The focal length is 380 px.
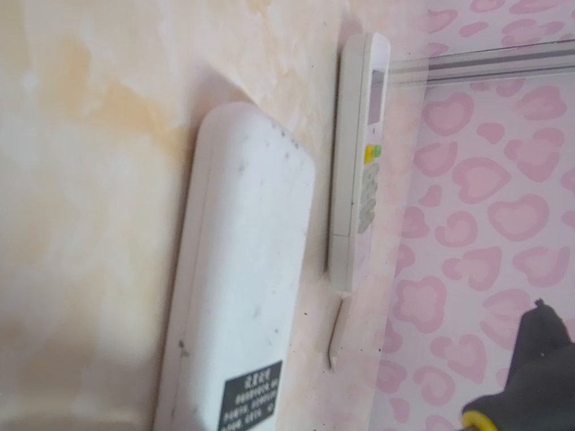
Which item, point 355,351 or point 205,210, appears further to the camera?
point 355,351

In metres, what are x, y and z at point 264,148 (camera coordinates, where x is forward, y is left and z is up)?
(0.099, 0.007, 0.015)

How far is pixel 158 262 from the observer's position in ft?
0.287

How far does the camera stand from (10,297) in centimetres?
5.1

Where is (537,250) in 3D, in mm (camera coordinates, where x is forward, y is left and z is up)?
(717, -364, -57)

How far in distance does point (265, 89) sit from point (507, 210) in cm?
69.1

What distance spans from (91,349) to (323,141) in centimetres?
16.6

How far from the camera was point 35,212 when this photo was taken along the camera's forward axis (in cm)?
5.5

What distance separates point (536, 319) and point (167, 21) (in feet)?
0.649

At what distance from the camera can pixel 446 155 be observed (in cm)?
77.9

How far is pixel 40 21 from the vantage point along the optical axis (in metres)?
0.055

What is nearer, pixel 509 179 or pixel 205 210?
pixel 205 210

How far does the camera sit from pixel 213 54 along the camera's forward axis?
105 mm

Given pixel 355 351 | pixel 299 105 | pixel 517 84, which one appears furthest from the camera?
pixel 517 84

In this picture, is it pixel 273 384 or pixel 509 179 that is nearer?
pixel 273 384

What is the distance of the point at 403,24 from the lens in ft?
1.378

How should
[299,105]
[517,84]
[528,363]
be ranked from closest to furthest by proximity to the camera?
1. [299,105]
2. [528,363]
3. [517,84]

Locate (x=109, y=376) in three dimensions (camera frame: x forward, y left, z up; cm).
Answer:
(7.4, 3.8, -3.3)

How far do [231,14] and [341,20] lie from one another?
0.392ft

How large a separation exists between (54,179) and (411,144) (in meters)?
0.639

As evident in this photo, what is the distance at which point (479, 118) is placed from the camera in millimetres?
777

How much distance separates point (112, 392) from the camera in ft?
0.245

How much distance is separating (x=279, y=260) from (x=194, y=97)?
1.91 inches
